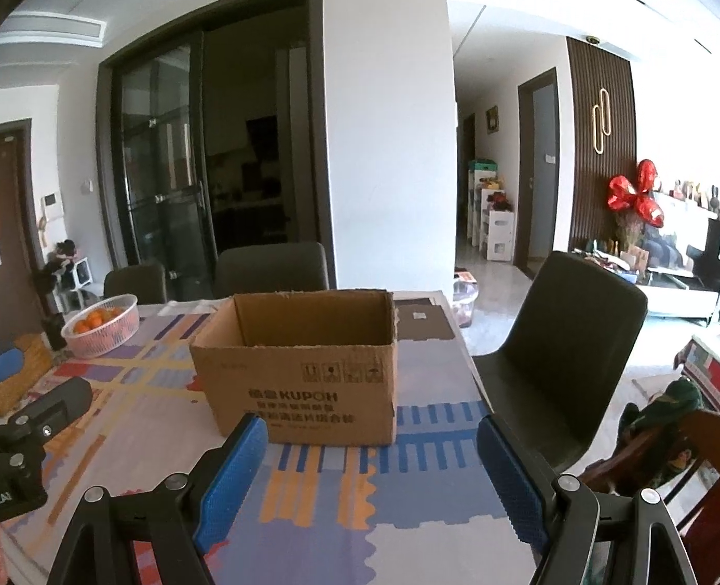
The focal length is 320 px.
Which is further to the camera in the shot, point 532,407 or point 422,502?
point 532,407

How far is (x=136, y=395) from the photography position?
0.458m

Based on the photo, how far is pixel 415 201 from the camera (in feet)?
4.758

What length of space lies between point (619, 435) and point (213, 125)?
2.174m

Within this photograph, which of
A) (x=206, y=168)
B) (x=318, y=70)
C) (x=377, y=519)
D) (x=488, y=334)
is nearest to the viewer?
(x=377, y=519)

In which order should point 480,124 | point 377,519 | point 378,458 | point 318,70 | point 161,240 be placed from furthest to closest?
point 480,124
point 161,240
point 318,70
point 378,458
point 377,519

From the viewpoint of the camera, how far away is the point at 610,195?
1.859m

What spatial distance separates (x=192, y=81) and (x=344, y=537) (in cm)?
206.0

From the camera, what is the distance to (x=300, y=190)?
165.0 centimetres

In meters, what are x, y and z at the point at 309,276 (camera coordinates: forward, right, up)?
(0.935, -0.149, 0.048)

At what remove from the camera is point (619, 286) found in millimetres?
521

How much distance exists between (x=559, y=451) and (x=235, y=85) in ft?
7.106

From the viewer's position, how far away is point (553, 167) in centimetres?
265.3

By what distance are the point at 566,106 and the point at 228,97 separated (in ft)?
7.831

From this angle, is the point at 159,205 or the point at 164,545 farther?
the point at 159,205

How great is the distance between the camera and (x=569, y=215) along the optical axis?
207.2 cm

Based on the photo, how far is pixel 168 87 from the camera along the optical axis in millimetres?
1362

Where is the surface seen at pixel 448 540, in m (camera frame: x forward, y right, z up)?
(0.231, 0.084, -0.236)

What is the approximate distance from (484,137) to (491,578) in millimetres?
4794

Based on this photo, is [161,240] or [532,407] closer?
[532,407]

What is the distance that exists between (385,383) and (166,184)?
6.307ft

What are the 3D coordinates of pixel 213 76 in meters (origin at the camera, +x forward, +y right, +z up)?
(1.435, -0.870, 1.306)

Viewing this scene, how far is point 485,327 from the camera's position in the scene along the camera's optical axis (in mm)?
2110
